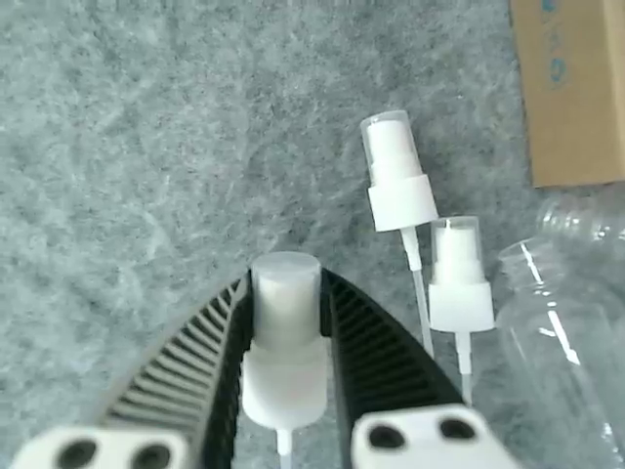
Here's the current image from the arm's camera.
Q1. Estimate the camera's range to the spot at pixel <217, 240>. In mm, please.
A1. Roughly 172 millimetres.

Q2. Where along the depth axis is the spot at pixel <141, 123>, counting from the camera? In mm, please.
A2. Looks like 174 millimetres.

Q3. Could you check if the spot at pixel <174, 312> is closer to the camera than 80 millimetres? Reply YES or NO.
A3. NO

